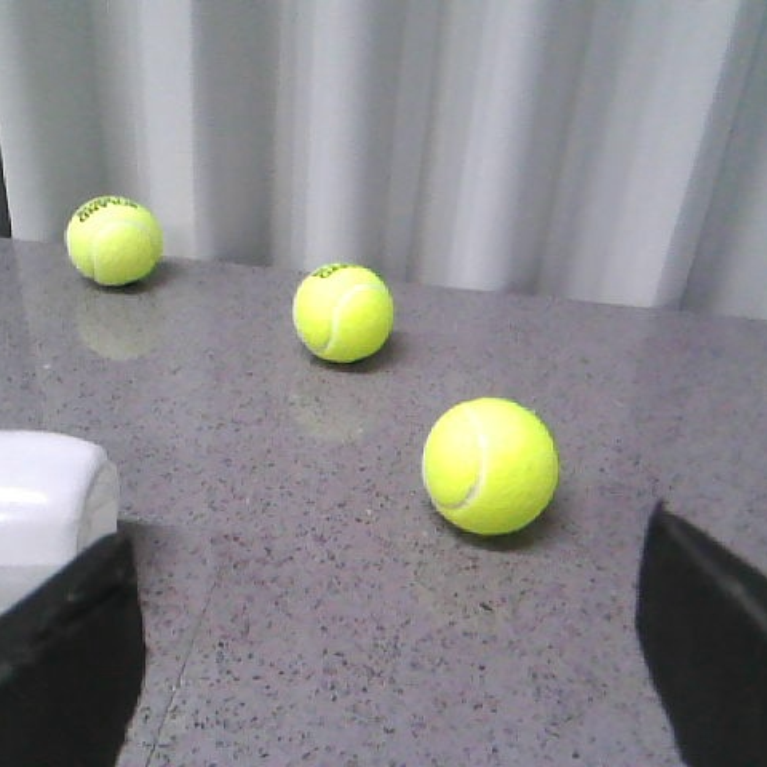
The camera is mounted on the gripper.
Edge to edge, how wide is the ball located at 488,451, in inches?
2.6in
